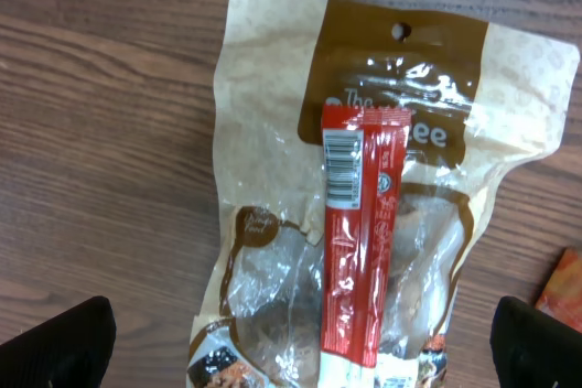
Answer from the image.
distance from camera to the thin red plastic stick packet at pixel <365, 132>?
A) 0.069 meters
B) 0.138 meters
C) 0.035 meters
B
Along the tool's pointing axis, how far past the tip is the barcode at pixel <343, 141>?
A) 0.273 meters
B) 0.132 meters
C) 0.031 meters
D) 0.063 meters
D
How far does the barcode at pixel <343, 141> sit to either side of the jaws?
0.019 meters right
For a straight-on approach to the thin red plastic stick packet at pixel <365, 132>, what lateral and vertical repositioning does the gripper need first?
A) 0.027 meters left, then 0.031 meters down
B) 0.027 meters left, then 0.031 meters up
C) 0.027 meters right, then 0.031 meters up
D) 0.027 meters right, then 0.031 meters down
C
